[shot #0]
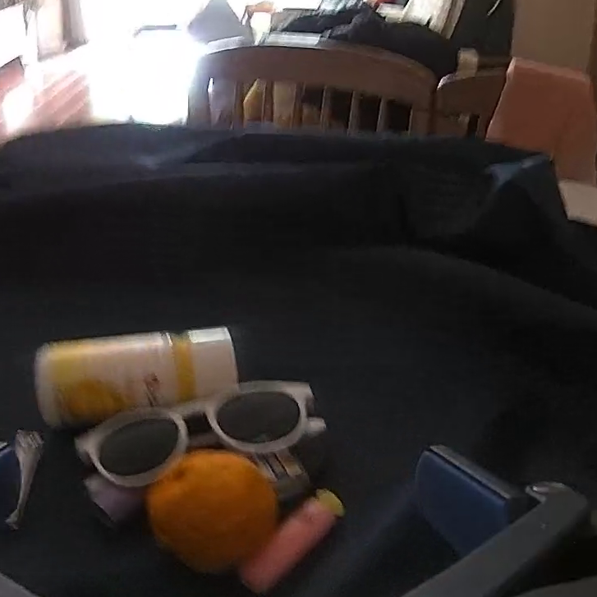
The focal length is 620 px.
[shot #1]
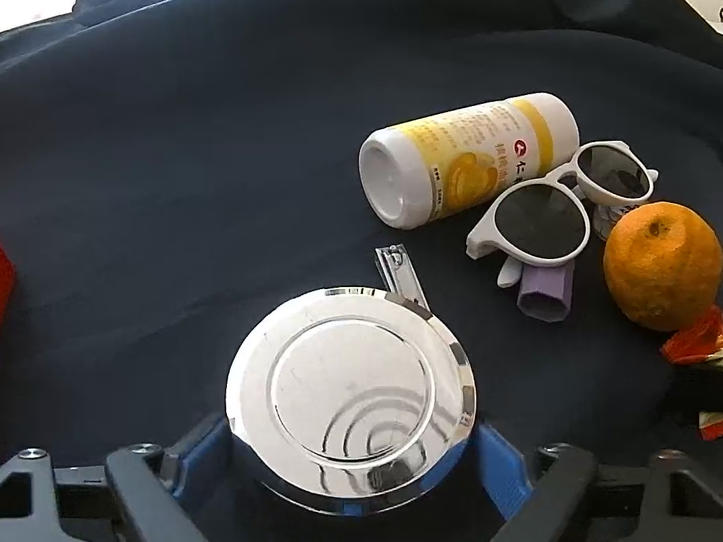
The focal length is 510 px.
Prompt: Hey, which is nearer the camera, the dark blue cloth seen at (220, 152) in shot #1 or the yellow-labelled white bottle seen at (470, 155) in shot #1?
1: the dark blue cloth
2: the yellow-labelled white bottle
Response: 2

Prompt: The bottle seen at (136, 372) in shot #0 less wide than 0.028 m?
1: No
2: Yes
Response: 1

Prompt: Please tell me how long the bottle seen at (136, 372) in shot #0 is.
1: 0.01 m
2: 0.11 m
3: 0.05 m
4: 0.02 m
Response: 2

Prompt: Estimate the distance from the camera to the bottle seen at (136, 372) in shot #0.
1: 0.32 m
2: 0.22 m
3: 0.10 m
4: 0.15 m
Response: 1

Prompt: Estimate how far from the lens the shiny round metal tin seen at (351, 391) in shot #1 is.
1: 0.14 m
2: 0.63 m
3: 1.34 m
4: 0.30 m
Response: 1

